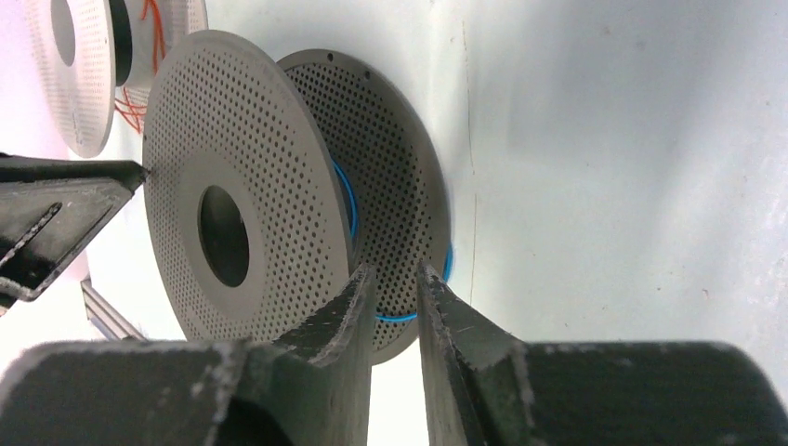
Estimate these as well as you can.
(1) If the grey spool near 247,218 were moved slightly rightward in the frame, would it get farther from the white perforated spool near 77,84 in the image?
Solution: yes
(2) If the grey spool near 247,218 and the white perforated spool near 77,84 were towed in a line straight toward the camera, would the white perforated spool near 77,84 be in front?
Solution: no
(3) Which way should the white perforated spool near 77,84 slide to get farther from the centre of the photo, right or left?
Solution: left
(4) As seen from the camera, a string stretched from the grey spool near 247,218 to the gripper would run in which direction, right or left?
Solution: right
